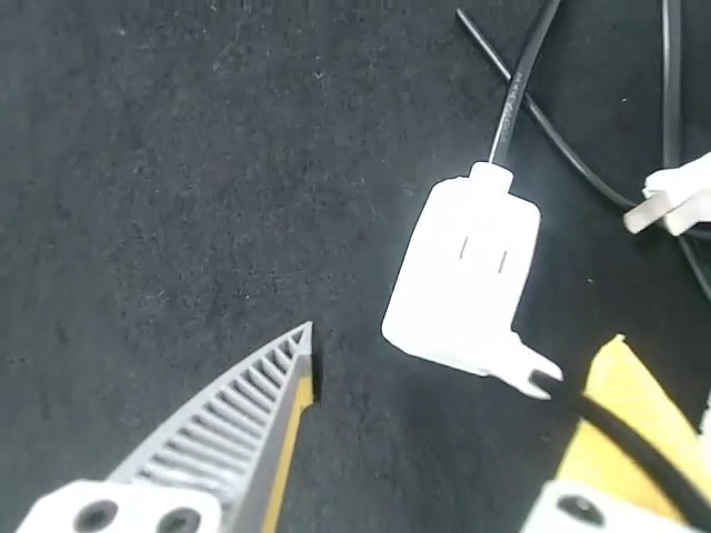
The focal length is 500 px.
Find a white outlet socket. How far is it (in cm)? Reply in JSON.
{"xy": [467, 273], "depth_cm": 13.0}
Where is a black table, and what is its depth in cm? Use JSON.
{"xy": [166, 167], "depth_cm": 17.4}
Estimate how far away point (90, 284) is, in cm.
17.5
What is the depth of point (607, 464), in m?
0.09
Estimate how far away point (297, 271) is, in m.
0.16
